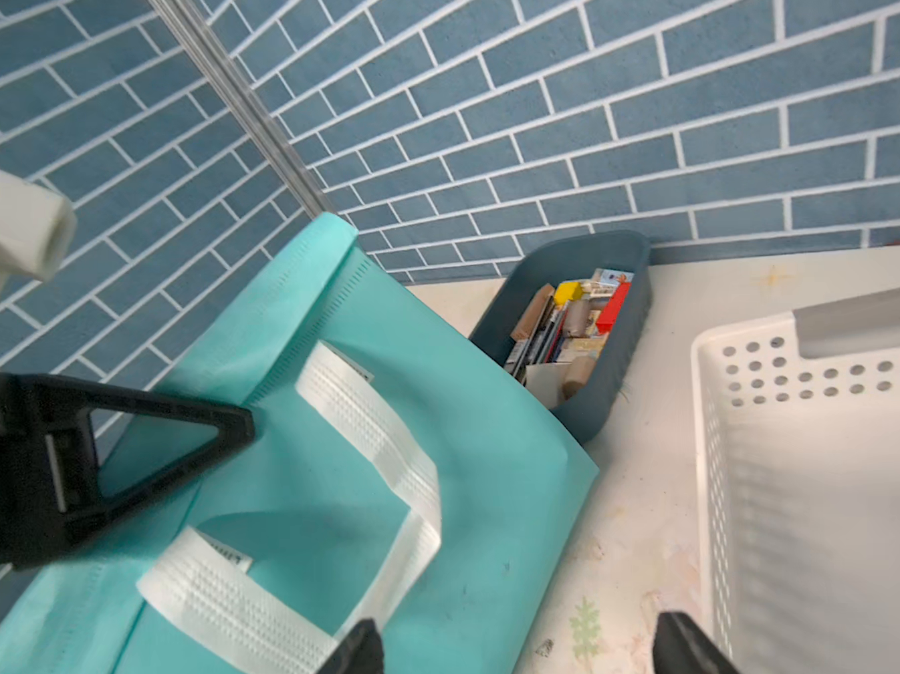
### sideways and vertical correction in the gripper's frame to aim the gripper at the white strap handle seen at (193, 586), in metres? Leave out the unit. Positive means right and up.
(-0.124, -0.058)

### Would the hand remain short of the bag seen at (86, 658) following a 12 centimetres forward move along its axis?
Nope

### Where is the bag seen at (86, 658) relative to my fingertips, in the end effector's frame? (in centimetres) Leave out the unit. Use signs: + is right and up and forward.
(-17.1, -8.7, 5.0)

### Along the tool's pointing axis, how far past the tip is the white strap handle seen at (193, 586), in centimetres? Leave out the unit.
5.8

